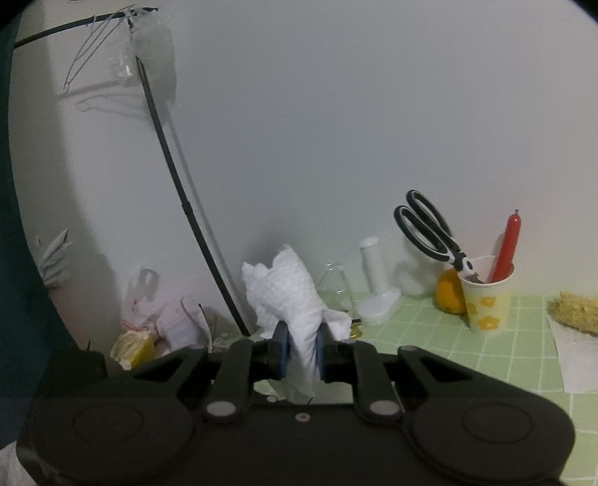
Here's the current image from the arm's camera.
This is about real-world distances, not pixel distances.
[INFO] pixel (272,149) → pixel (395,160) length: 0.246 metres
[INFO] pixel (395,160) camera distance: 0.355 metres
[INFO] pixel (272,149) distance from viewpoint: 0.497 metres
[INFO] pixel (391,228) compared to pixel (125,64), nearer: pixel (391,228)
